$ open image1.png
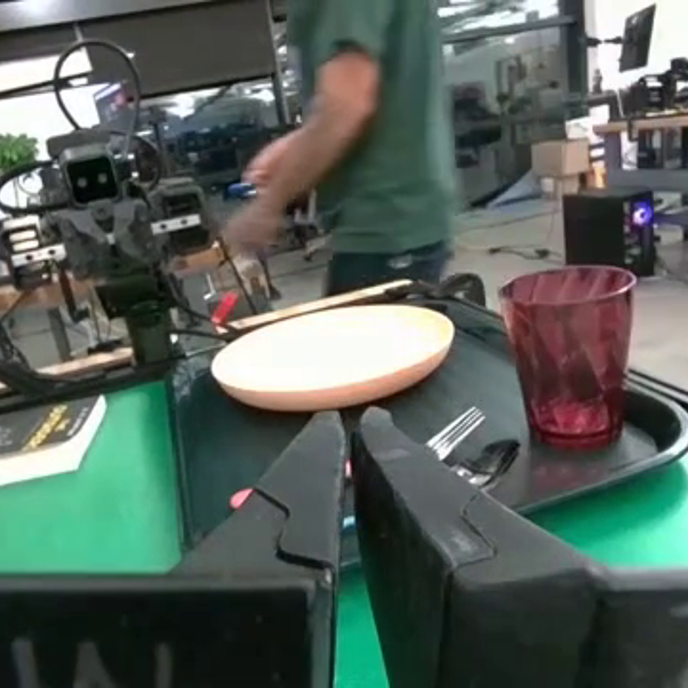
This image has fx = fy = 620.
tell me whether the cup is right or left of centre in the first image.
right

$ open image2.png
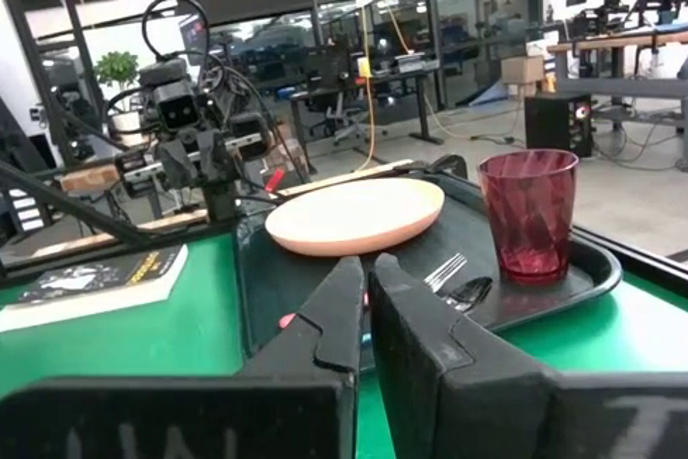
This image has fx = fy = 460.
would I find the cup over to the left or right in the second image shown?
right

